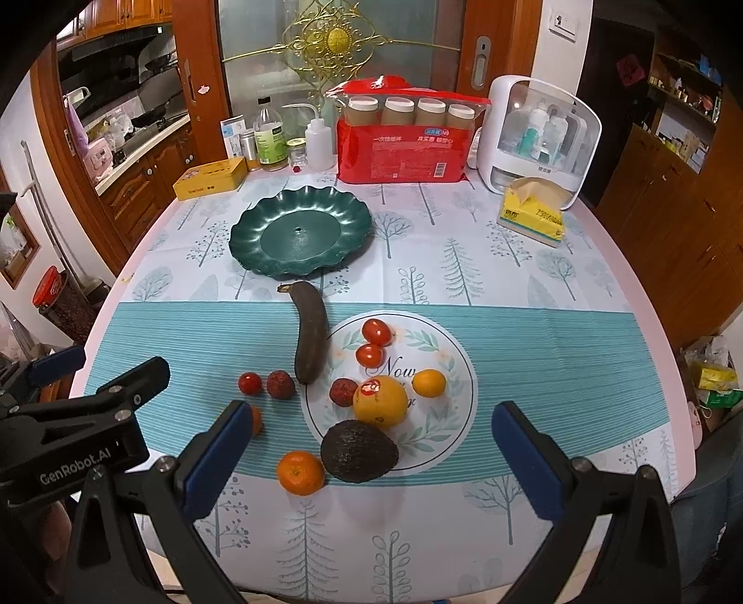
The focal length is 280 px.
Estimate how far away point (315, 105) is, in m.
0.58
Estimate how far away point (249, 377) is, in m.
0.29
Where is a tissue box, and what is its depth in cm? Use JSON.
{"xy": [532, 216], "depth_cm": 44.8}
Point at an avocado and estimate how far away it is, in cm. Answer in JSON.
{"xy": [359, 451], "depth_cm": 22.5}
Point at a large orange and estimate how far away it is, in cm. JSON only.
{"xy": [380, 402], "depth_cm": 25.4}
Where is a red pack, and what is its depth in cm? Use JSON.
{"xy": [402, 140], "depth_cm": 47.2}
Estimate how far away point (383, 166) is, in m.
0.53
